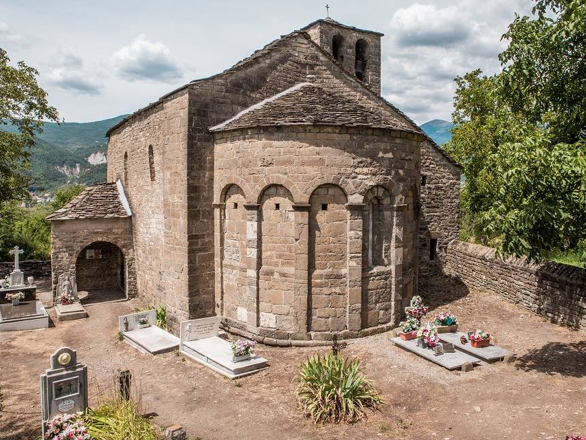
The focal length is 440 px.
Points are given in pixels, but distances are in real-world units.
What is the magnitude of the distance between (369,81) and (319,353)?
42.1 feet

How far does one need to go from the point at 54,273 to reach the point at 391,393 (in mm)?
13729

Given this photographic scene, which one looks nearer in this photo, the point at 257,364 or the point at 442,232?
the point at 257,364

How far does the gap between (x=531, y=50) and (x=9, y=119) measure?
21716 mm

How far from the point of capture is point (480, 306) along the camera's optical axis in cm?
1514

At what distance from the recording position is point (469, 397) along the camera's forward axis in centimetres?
870

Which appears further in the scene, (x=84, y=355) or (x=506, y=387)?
(x=84, y=355)

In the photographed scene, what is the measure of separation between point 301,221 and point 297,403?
450 cm

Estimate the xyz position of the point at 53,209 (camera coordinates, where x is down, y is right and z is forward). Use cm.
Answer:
(-100, -2242, 4160)

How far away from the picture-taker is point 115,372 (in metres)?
10.7

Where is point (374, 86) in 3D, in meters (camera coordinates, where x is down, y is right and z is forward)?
(-5.87, 3.61, 19.36)

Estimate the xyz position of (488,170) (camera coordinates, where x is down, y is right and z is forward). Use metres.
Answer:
(-2.30, 9.01, 20.18)

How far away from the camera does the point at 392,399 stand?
8786mm

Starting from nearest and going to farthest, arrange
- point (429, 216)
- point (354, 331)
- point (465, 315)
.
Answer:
point (354, 331), point (465, 315), point (429, 216)

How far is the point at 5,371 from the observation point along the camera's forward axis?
11.0 meters

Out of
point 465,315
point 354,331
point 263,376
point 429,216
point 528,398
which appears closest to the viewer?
point 528,398

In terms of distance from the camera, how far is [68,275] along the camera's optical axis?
17.1 m

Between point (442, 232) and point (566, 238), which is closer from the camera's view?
point (566, 238)

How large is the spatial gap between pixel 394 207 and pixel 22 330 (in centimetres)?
1258

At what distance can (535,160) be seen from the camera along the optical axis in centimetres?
769

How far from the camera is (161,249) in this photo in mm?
15107

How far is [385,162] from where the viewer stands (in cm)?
1204

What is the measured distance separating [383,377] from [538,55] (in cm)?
761
